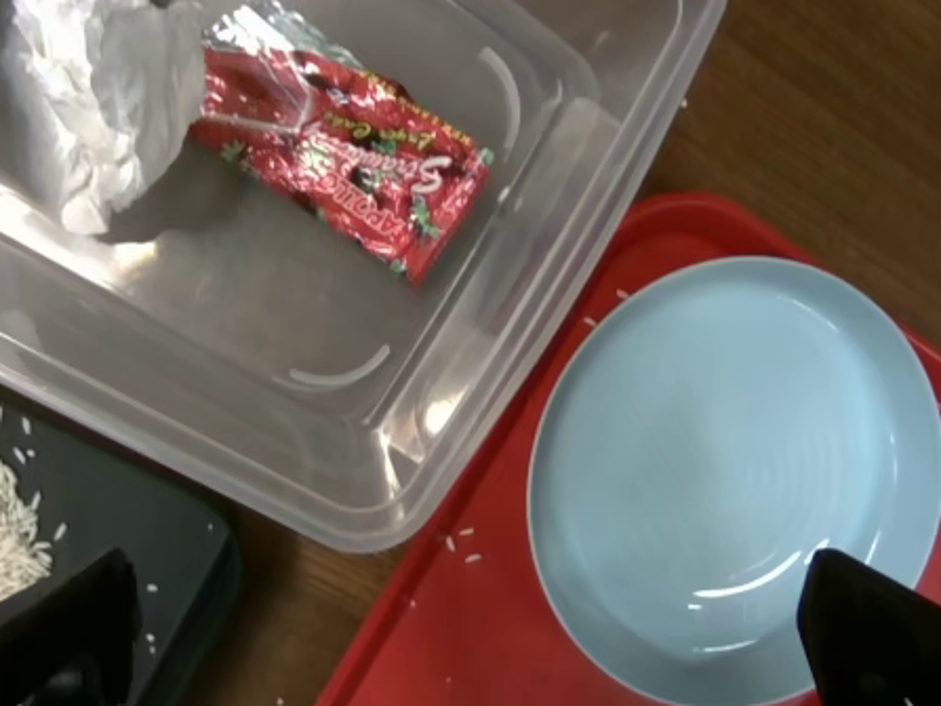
Operator: In a selfie-style mirrored version of this photo, is the red wrapper on the left side?
Robot: no
Operator: Would a gripper starting at the left edge of the image have less or more risk of hitting the red wrapper than one at the right edge?
Robot: more
Operator: For the light blue plate at (737, 447) to come early in a sideways sweep across the picture, which side should the sweep start on, right or left?
Robot: right
